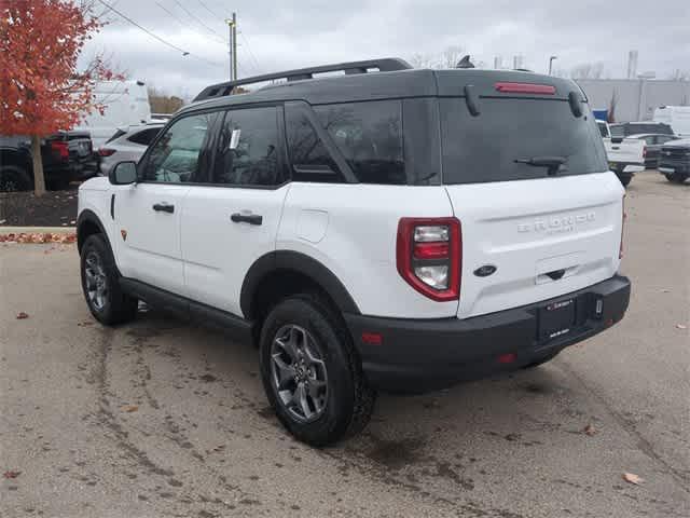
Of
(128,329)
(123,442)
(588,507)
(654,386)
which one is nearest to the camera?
(588,507)

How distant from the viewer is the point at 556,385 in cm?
439

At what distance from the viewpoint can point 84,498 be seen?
119 inches

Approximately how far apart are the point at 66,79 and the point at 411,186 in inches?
418

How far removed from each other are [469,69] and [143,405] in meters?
2.76

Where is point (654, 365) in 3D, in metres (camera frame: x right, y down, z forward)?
(2.26, 0.78, 4.72)

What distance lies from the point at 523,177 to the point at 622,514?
1618 mm

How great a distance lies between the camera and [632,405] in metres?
4.09

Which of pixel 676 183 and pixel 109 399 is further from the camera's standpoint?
pixel 676 183

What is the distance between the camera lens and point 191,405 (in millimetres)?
4051

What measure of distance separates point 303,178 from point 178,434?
161 centimetres

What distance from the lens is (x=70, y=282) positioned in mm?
7176

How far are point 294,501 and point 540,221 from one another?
1778 millimetres

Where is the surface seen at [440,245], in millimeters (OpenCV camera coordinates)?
(418, -59, 2832)

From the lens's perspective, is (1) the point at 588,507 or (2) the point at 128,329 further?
(2) the point at 128,329

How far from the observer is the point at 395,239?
2854 mm

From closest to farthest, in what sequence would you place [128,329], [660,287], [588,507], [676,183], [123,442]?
[588,507] → [123,442] → [128,329] → [660,287] → [676,183]

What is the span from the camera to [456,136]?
3000 millimetres

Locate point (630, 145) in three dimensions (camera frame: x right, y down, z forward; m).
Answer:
(8.10, -3.23, 18.36)

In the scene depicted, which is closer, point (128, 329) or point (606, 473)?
point (606, 473)

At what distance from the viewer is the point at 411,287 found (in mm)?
2877

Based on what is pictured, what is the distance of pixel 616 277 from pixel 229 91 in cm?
290

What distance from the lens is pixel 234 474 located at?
127 inches
